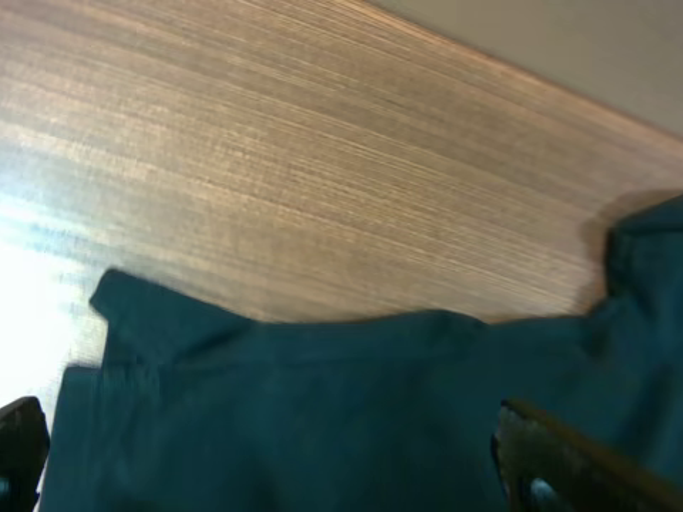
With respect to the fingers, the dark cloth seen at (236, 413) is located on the left.
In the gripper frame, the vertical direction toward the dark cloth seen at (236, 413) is down.
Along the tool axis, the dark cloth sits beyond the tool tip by 11.8 cm.
